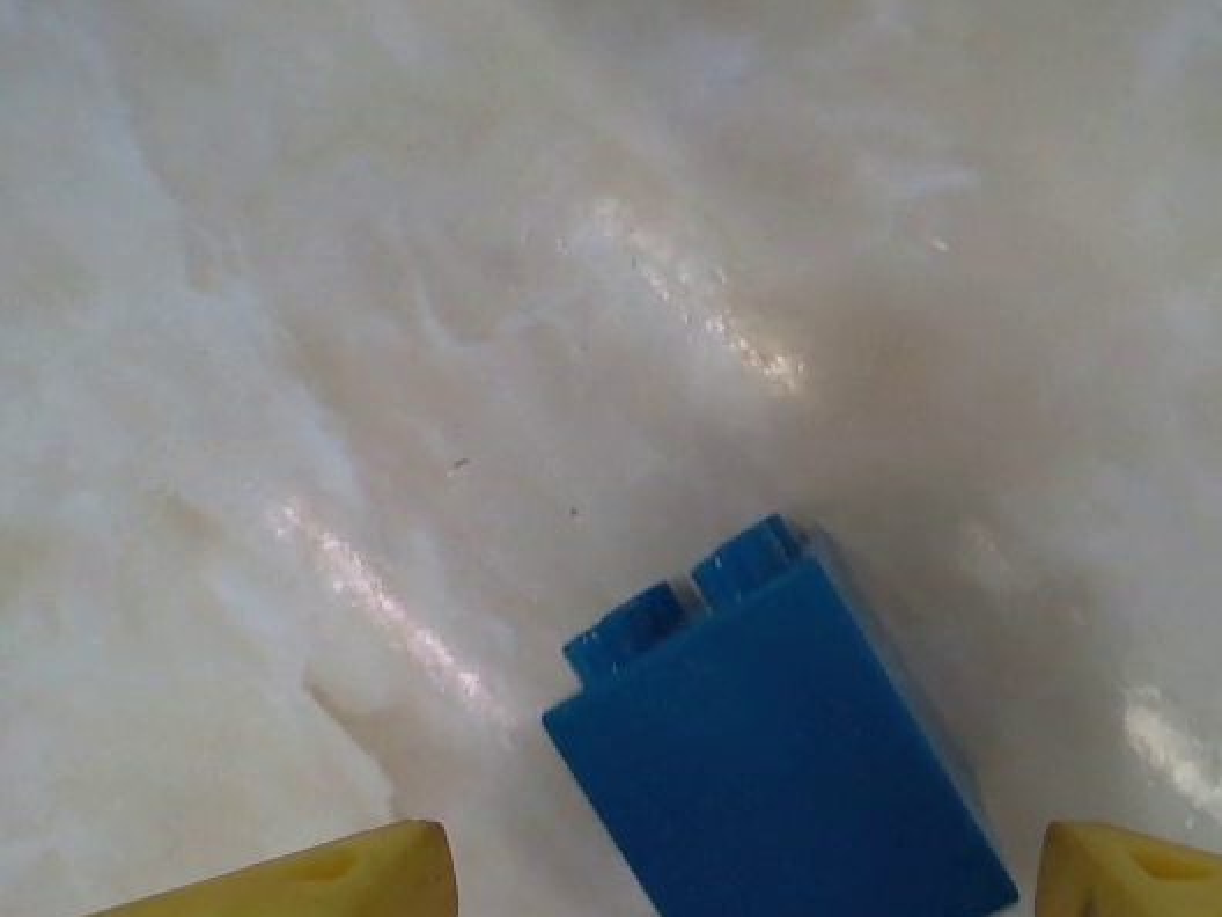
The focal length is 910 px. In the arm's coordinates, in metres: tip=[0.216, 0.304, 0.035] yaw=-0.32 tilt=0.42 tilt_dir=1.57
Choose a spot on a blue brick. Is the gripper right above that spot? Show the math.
Blue brick: at (783, 804)
Going straight down, the gripper lands at: (747, 868)
Error right in the picture ≈ 0.004 m
Error up in the picture ≈ 0.010 m
Picture right, in the arm's axes = (cos(yaw), sin(yaw)) = (cos(-0.32), sin(-0.32)) = (0.949, -0.315)
Picture up, in the arm's axes = (-sin(yaw), cos(yaw)) = (0.315, 0.949)
Move = error right × picture right + error up × picture up = 0.004 × (0.949, -0.315) + 0.010 × (0.315, 0.949) = (0.007, 0.008) m
Goal = tip + move = (0.216, 0.304) + (0.007, 0.008) = (0.223, 0.312) m
Distance to move = √(0.007² + 0.008²) = 0.011 m
Lined up (within 0.02 m)? 0.011 < 0.02, so yes
